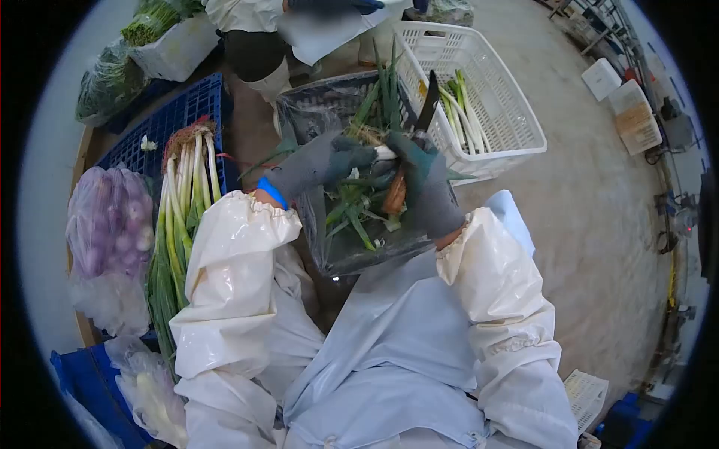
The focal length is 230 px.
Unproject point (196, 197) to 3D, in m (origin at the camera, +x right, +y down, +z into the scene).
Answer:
(-0.509, -0.087, 0.549)

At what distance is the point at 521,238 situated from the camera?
1.039 ft

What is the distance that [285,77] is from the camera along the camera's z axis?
59.1 cm

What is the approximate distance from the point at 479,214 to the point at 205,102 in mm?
969

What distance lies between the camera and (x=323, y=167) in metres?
0.268

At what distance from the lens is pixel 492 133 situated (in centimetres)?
79.6

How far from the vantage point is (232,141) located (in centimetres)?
79.7

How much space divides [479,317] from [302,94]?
0.632m

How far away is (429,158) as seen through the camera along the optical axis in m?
0.281

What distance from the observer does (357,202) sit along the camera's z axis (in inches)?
27.00

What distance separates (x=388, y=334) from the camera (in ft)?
1.217

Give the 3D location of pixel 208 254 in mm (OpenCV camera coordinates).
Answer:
(-167, 29, 200)

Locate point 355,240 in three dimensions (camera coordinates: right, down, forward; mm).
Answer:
(-29, 38, 619)

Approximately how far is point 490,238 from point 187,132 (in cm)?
85.8

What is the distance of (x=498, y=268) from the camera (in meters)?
0.255

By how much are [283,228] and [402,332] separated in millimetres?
270
